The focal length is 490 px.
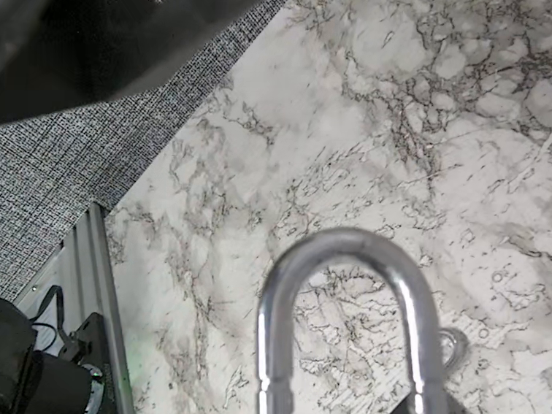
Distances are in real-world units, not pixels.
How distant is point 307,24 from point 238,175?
17.7 cm

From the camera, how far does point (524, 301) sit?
24.5cm

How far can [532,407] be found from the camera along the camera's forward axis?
0.22 meters

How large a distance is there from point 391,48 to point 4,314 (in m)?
0.38

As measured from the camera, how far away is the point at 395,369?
27.1 centimetres

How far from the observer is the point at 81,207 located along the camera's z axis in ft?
2.32

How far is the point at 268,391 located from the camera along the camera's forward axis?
0.249 feet

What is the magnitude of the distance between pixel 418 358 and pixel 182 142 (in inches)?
21.63

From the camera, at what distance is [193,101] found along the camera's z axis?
2.268 ft

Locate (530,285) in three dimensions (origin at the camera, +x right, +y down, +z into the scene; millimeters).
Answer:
(132, 39, 248)

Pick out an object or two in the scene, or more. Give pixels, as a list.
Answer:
- steel shackle (340, 247)

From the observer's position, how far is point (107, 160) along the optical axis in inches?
27.17

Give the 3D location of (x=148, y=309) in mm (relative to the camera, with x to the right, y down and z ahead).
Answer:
(-125, 96, 475)

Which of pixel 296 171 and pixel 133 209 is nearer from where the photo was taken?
pixel 296 171

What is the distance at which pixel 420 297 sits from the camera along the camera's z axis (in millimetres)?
85

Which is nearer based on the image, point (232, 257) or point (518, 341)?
point (518, 341)

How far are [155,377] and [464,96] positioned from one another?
1.054 feet

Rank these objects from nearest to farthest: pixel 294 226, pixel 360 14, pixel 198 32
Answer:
pixel 198 32 → pixel 294 226 → pixel 360 14
